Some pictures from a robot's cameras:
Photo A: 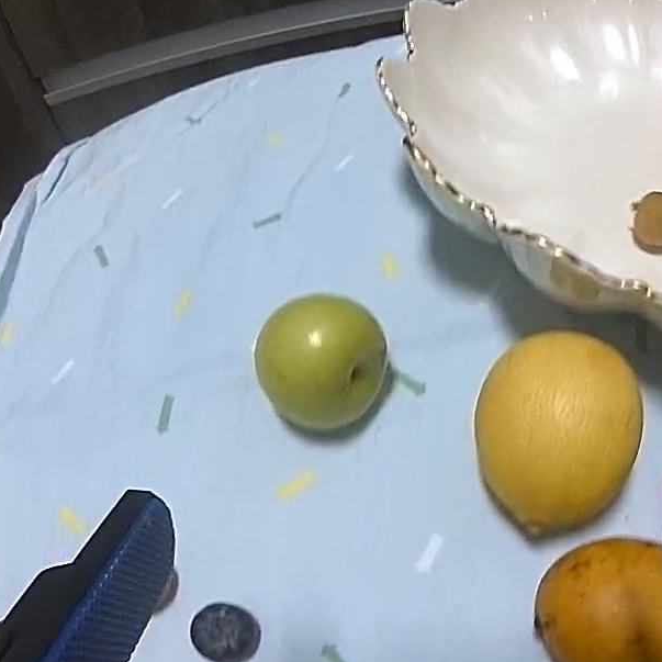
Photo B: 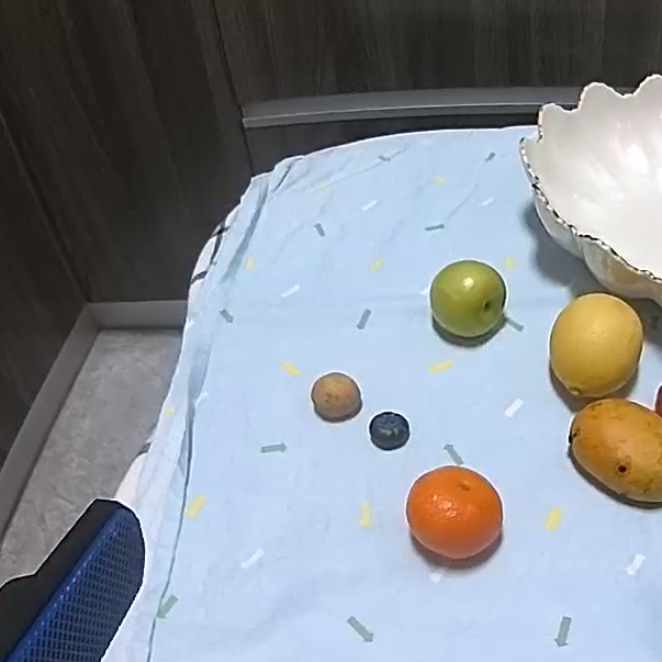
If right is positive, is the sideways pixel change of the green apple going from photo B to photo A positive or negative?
Negative
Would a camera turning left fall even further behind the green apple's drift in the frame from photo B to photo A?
No
